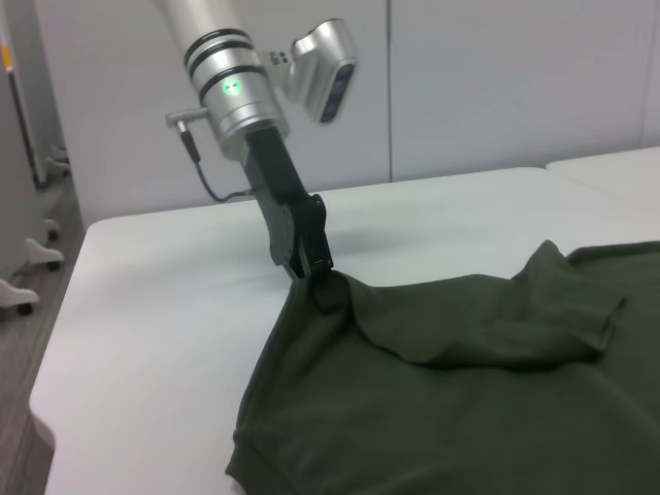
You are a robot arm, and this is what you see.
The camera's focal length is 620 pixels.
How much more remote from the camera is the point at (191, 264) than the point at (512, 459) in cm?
About 30.2 cm further away.
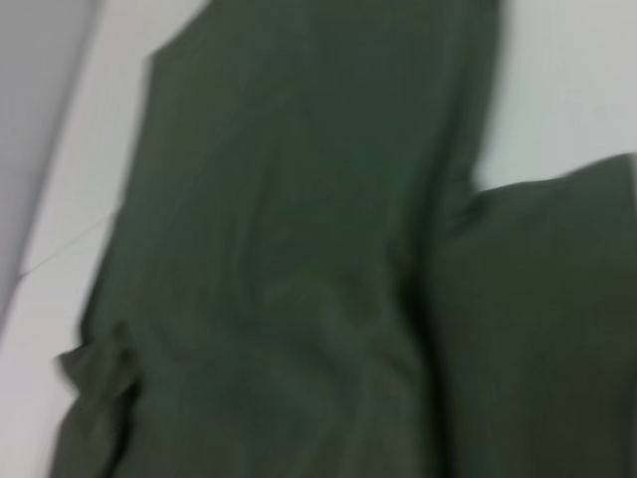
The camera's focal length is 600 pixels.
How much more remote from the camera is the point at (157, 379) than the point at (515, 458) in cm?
About 25.4 cm further away.
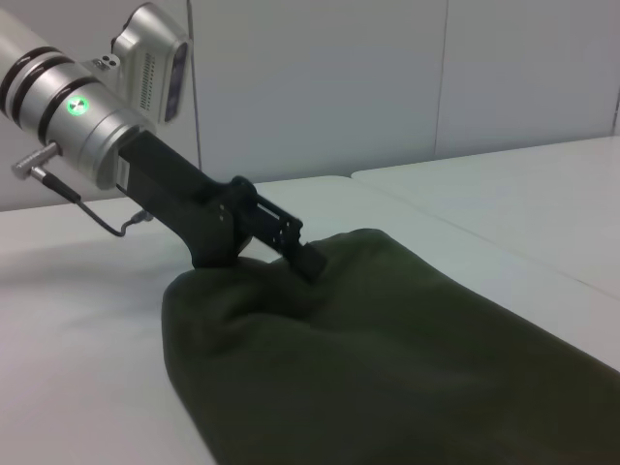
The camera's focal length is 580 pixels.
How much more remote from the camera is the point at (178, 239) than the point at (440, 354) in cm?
About 21.5 cm further away.
